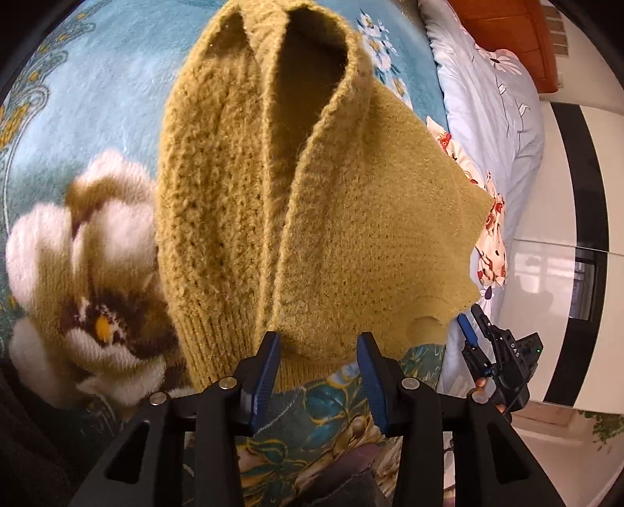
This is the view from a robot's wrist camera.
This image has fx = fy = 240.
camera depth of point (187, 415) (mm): 62
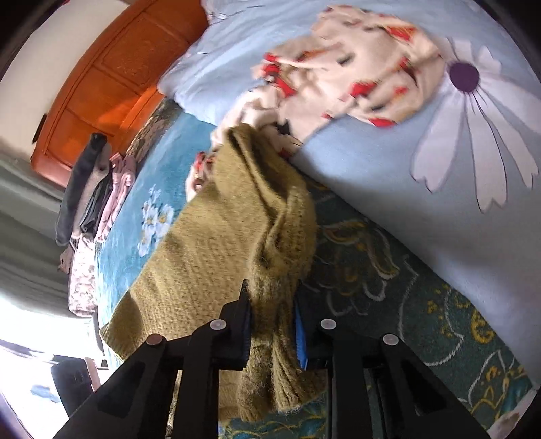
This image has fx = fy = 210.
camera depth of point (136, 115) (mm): 810
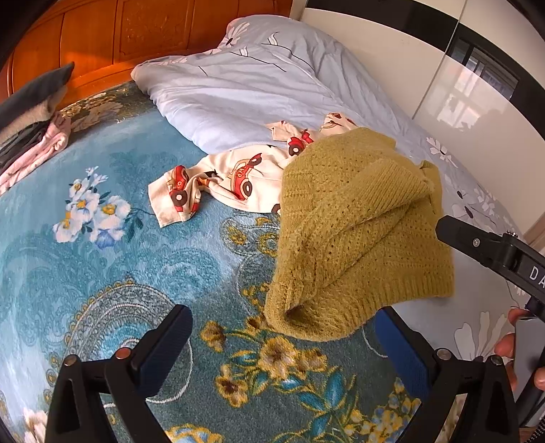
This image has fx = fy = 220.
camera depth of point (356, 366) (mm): 191
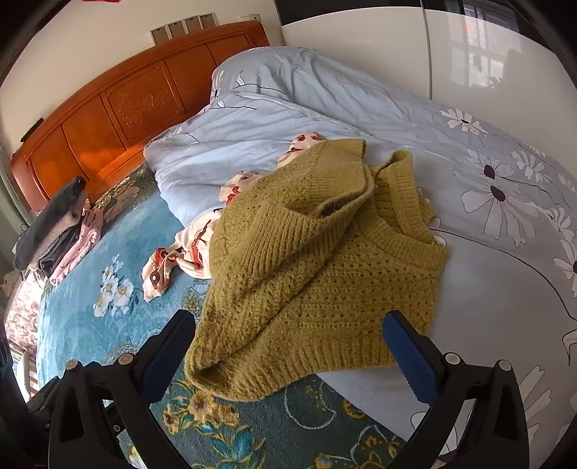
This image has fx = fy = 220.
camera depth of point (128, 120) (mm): 776
